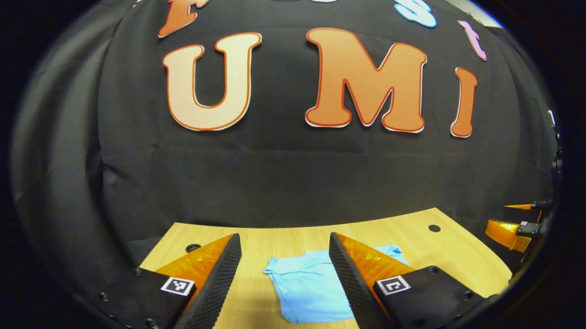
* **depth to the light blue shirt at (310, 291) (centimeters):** 33.7
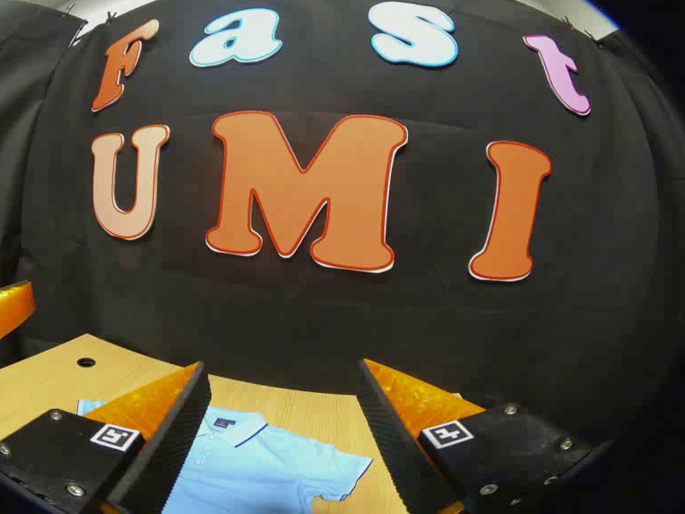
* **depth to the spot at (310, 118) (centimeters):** 45.3
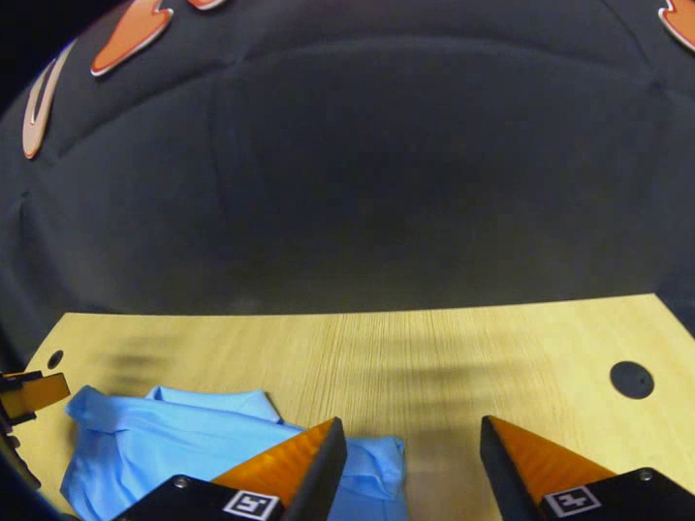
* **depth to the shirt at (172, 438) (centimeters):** 19.6
